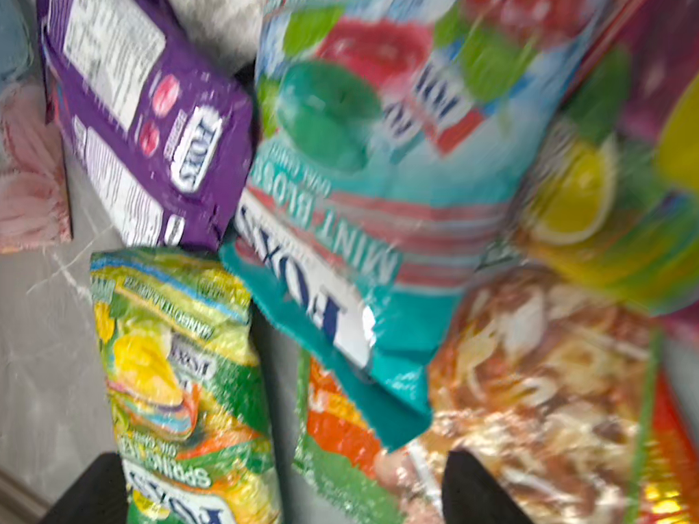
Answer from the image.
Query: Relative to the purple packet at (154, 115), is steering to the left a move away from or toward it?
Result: toward
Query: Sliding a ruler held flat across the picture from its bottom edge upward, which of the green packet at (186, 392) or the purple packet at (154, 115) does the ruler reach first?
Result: the green packet
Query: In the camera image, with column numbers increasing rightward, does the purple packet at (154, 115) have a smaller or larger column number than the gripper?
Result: smaller
